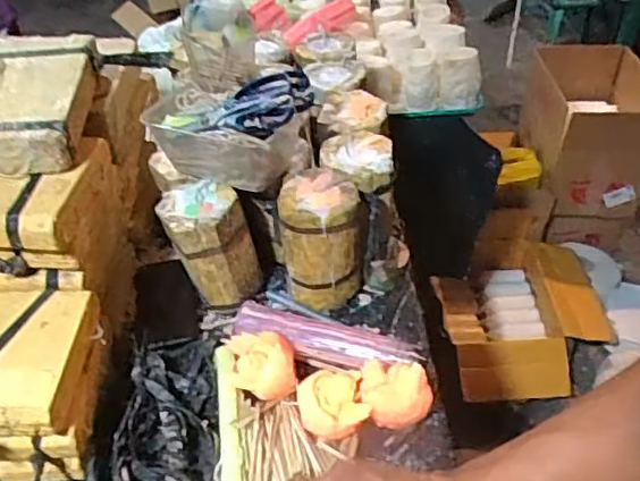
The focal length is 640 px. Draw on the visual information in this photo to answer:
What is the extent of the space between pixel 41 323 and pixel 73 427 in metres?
0.11

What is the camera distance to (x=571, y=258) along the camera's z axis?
1.69m

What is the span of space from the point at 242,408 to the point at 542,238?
1.23 metres

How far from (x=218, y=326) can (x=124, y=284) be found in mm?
133

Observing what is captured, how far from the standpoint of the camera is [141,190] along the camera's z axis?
0.89 meters

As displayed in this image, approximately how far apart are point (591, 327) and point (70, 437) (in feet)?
4.24

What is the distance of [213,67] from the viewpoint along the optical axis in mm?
795

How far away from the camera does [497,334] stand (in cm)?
154.5

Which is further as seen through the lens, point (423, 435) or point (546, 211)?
point (546, 211)

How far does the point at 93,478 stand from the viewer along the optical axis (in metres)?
0.63

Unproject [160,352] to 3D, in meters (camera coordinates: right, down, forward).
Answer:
(-0.186, 0.131, 0.742)

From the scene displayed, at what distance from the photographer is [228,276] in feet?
2.44

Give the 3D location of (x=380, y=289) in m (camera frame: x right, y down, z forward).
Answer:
(0.077, 0.063, 0.808)

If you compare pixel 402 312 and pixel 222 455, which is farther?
pixel 402 312

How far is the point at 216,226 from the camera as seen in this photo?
27.34 inches

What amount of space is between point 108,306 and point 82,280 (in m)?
0.07

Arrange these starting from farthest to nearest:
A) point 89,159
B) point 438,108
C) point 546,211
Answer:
1. point 546,211
2. point 438,108
3. point 89,159

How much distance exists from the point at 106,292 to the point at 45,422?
0.20 metres

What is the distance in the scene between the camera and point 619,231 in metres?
1.74

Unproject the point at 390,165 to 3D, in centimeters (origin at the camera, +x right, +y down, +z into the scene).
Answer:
(8.4, -8.9, 75.3)

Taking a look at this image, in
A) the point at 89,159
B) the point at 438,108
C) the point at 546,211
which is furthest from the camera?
the point at 546,211

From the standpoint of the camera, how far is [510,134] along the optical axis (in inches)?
71.54

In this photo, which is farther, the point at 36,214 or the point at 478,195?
the point at 478,195
